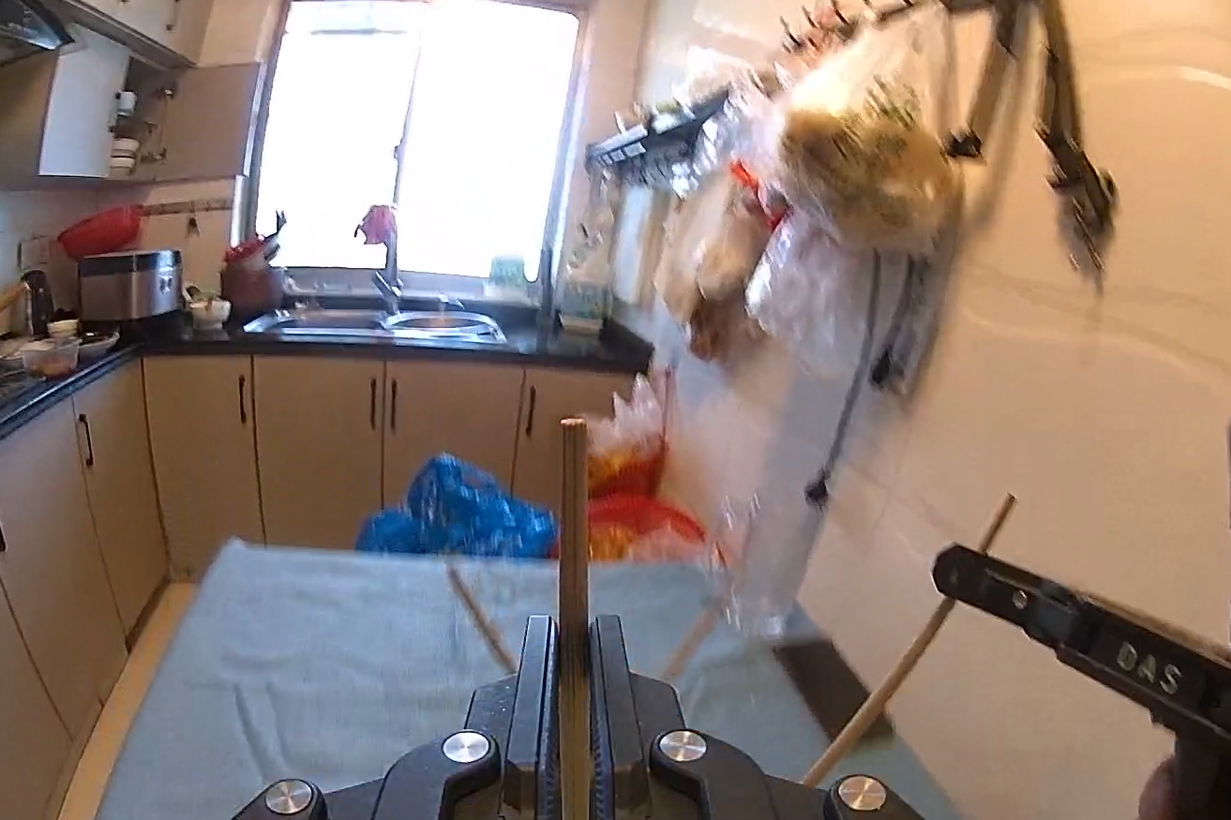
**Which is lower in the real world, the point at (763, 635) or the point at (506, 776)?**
point at (763, 635)

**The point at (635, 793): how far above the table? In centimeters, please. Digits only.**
30.8

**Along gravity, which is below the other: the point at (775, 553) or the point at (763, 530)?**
point at (775, 553)

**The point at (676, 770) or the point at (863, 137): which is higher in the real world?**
point at (863, 137)

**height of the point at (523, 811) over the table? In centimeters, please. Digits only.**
30.4

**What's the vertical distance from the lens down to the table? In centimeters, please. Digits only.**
37.4

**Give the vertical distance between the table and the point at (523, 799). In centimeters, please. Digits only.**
30.4

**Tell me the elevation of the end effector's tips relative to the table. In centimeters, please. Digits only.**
29.0

